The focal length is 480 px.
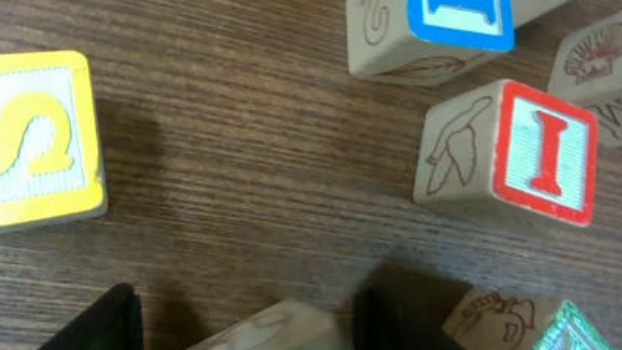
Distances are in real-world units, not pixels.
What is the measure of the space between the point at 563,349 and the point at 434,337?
2.24 inches

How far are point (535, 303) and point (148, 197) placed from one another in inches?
3.76

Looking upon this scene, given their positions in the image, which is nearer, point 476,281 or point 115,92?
point 115,92

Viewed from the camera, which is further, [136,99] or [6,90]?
[136,99]

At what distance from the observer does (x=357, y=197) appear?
0.14m

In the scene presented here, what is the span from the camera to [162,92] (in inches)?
4.65

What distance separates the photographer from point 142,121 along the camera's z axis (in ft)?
0.38

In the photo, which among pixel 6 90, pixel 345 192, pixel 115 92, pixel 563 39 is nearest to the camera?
pixel 6 90

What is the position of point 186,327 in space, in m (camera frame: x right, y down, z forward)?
(-0.030, 0.036, 0.114)

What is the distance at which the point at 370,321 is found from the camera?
95mm

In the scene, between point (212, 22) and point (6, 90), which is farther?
point (212, 22)

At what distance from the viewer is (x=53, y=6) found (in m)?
0.11

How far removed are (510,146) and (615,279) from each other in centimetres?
8.1

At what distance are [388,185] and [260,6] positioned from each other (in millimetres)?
62

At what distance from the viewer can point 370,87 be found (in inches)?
5.55

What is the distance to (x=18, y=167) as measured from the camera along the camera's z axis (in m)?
0.08

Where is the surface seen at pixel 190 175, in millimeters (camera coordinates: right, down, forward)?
(-30, 0, 118)

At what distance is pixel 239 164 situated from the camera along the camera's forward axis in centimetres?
12.3

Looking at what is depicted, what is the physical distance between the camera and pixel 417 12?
11.1 cm

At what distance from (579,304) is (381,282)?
69 millimetres

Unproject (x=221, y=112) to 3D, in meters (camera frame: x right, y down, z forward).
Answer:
(-0.024, -0.016, 0.123)

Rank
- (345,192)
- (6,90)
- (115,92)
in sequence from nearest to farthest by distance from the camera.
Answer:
(6,90) → (115,92) → (345,192)
